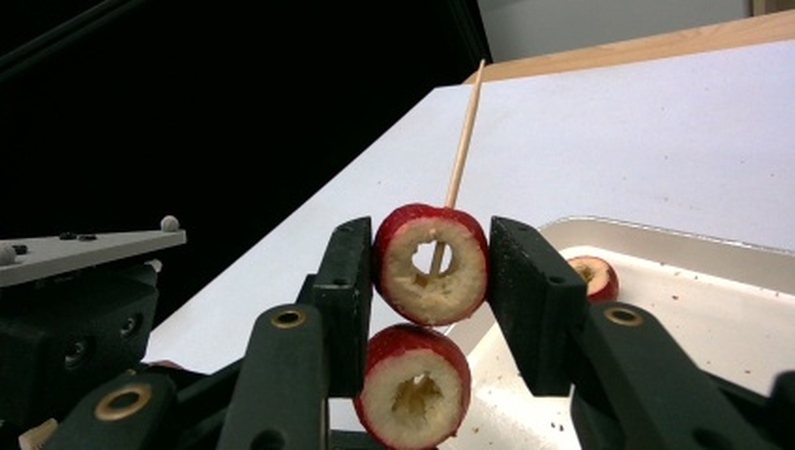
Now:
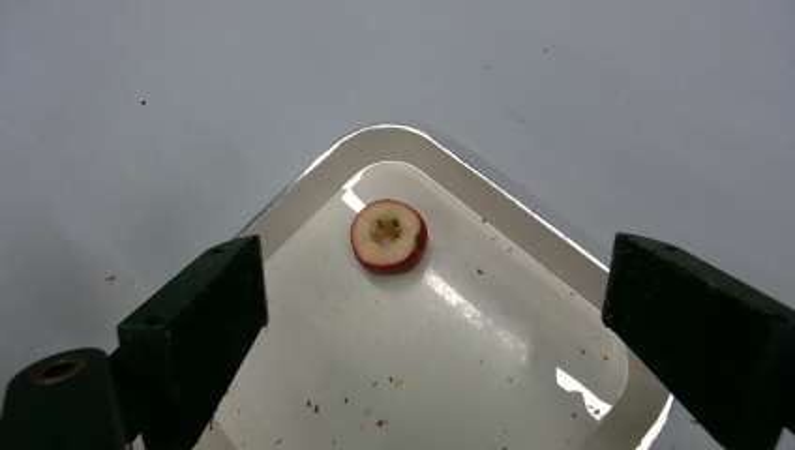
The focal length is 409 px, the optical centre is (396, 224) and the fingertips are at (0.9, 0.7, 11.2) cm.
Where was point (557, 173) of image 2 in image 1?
[716, 222]
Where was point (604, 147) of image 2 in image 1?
[750, 196]
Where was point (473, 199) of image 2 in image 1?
[648, 252]
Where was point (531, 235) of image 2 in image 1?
[713, 259]
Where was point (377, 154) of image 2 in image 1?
[560, 244]
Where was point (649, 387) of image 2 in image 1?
out of view
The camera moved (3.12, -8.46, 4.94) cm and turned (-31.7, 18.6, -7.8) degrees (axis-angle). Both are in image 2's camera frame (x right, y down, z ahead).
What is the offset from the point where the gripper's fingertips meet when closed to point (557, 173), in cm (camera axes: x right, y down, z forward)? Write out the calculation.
Match in image 1: (716, 222)
Lens distortion: small
With the camera's turn undone = (716, 222) rotated by (31.7, -18.6, 7.8) degrees = (577, 28)
Shift in y = 28 - 173 = -145 px
Pixels from centre = 28 - 224 = -196 px
Depth = (focal length * move down - pixels from centre * move ahead) / shift = (409 * (-8.46) - (-196) * 4.94) / (-145) = (-3460.14 - (-968.24)) / (-145) = -2491.9 / (-145) = 17.2 cm
Right of the camera = (x - centre x) * depth / focal length = (557 - 396) * 17.2 / 409 = 6.8 cm
Down from the camera = (y - centre y) * depth / focal length = (173 - 224) * 17.2 / 409 = -2.1 cm
Offset = (right, down, depth) - fingertips = (6.8, -2.1, 17.2) - (0.9, 0.7, 11.2) = (5.9, -2.8, 6.0) cm
If I closed now, would that point be between the fingertips? no
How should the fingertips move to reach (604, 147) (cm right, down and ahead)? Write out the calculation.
Match in image 1: (750, 196)
Lens distortion: small
With the camera's turn undone = (750, 196) rotated by (31.7, -18.6, 7.8) degrees = (613, 8)
Shift in y = 8 - 147 = -139 px
Pixels from centre = 8 - 224 = -216 px
Depth = (focal length * move down - pixels from centre * move ahead) / shift = (409 * (-8.46) - (-216) * 4.94) / (-139) = (-3460.14 - (-1067.04)) / (-139) = -2393.1 / (-139) = 17.2 cm
Right of the camera = (x - centre x) * depth / focal length = (604 - 396) * 17.2 / 409 = 8.7 cm
Down from the camera = (y - centre y) * depth / focal length = (147 - 224) * 17.2 / 409 = -3.2 cm
Offset = (right, down, depth) - fingertips = (8.7, -3.2, 17.2) - (0.9, 0.7, 11.2) = (7.8, -3.9, 6.0) cm
If I closed now, would that point be between the fingertips? no
